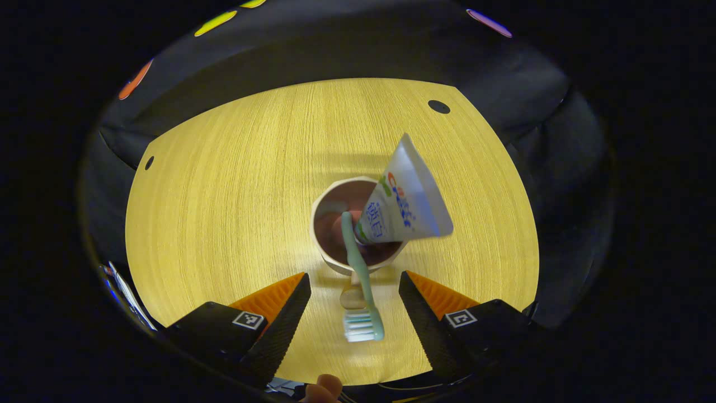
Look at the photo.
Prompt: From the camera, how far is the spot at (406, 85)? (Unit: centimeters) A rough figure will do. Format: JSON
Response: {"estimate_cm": 37}

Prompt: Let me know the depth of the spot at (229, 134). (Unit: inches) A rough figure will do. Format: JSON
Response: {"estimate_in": 12}

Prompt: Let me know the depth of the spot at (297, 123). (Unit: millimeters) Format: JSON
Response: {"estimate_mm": 321}

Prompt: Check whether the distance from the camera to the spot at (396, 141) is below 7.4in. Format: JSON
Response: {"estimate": false}

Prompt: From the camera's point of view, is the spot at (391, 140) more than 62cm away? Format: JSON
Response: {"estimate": false}

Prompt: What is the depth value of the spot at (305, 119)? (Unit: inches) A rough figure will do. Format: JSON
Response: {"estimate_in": 13}

